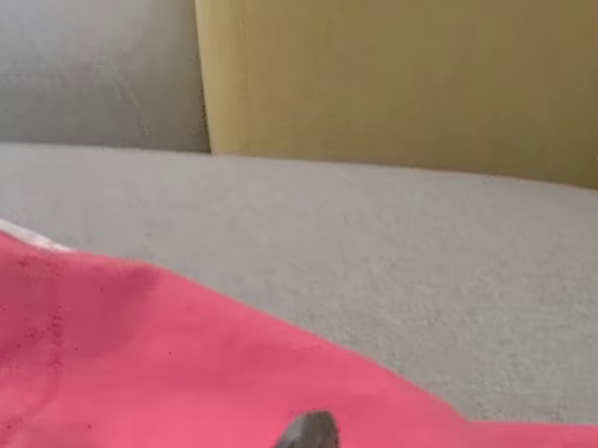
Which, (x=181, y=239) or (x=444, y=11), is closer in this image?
(x=181, y=239)

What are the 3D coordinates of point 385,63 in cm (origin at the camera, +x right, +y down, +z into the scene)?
(5.4, -9.6, 47.1)

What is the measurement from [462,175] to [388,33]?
0.392 ft

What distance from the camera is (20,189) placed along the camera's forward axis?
0.326 metres

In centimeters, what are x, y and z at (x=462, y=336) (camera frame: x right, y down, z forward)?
(6.0, 4.1, 27.0)

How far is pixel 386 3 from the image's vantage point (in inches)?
17.72

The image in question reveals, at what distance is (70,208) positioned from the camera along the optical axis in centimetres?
31.7

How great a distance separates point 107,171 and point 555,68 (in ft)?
0.940

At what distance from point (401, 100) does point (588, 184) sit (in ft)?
0.541

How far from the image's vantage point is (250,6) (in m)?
0.466

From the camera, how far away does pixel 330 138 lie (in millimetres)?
503

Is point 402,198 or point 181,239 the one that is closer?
point 181,239

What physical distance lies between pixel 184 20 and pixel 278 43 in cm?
16.5

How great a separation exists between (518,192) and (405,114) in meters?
0.137

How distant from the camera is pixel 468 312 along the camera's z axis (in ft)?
0.925

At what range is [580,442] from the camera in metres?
0.211

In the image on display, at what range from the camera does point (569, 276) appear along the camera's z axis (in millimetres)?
311

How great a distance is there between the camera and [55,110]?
1.781 ft

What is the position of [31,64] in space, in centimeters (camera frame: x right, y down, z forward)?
(-16.3, -9.6, 53.7)

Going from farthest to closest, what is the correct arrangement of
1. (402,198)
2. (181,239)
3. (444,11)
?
1. (444,11)
2. (402,198)
3. (181,239)

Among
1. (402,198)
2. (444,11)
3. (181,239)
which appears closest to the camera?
(181,239)

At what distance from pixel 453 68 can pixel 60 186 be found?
0.251m
